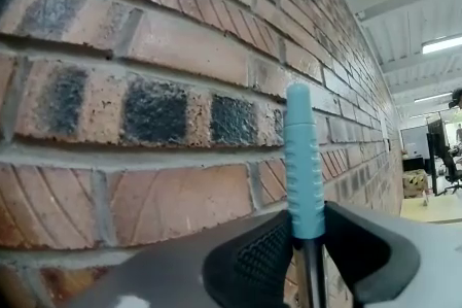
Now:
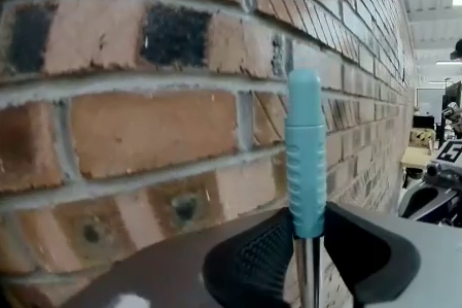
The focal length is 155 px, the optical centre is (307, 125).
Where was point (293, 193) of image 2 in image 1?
moved
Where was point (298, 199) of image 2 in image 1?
moved
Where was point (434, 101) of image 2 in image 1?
[419, 139]
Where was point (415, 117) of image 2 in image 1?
[404, 161]
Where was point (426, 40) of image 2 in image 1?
[401, 84]
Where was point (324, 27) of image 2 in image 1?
hidden
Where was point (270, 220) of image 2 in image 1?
on the gripper
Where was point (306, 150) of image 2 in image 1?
moved
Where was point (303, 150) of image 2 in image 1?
moved
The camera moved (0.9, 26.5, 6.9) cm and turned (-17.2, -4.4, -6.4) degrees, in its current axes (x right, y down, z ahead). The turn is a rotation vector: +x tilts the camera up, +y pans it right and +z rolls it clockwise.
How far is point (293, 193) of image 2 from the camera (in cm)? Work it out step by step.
In image 1: it moved, so can't triangulate
Estimated depth ~ 9.0 cm
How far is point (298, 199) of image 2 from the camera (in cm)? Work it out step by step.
In image 1: it moved, so can't triangulate
Estimated depth ~ 8.9 cm
